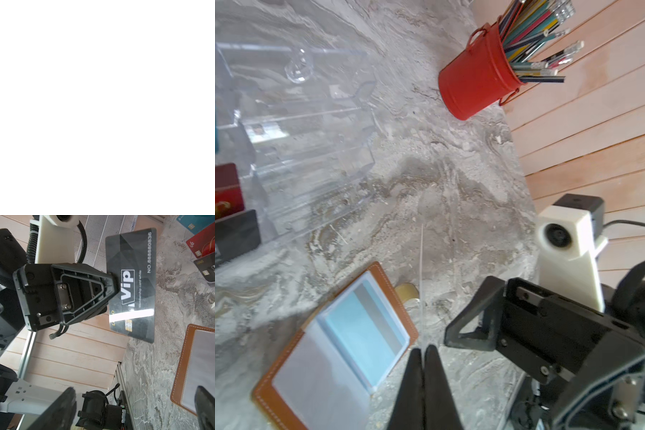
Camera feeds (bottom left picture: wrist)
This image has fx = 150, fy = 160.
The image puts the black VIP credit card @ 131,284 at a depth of 12.3 cm.
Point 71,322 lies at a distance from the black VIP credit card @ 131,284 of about 8.6 cm.
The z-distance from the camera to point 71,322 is 17.6 cm.
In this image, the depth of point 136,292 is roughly 12.1 cm.
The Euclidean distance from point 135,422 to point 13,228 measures 83.9 cm.
